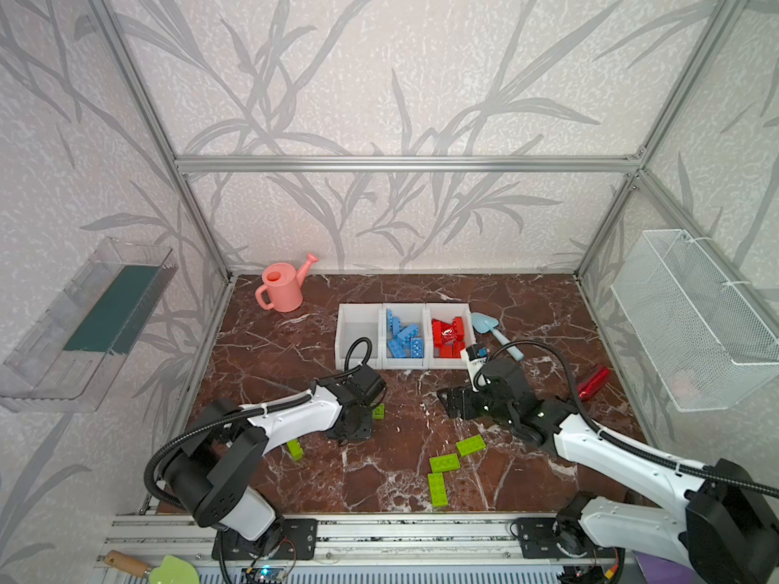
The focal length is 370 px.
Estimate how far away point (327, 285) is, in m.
1.20
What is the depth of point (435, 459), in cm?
85.9
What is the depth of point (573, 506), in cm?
68.3
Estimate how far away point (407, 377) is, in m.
0.99
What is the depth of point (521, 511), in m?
0.79
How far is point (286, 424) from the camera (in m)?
0.52
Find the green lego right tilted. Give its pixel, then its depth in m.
(470, 445), 0.868 m
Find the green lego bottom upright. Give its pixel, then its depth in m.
(439, 494), 0.793 m
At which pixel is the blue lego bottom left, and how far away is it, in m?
(399, 348), 1.025 m
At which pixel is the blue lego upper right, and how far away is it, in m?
(415, 347), 0.999 m
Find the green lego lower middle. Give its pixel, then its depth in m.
(443, 462), 0.839 m
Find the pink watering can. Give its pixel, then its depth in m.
(281, 290), 1.067 m
